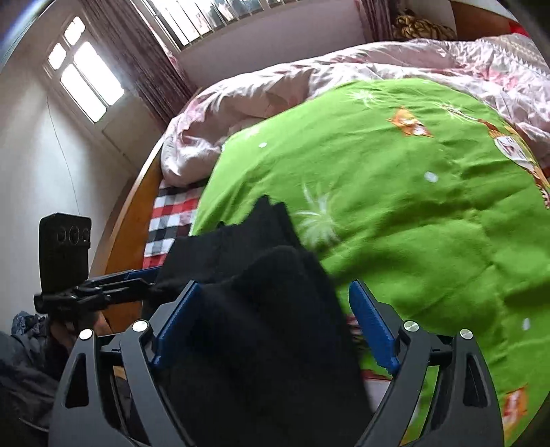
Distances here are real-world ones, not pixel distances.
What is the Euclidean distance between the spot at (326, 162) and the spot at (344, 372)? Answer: about 19.0 centimetres
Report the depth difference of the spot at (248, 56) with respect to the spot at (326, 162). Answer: about 111.5 centimetres
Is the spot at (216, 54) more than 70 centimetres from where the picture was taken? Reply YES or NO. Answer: YES
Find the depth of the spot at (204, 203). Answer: about 29.1 centimetres
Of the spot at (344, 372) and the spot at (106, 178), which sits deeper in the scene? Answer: the spot at (106, 178)
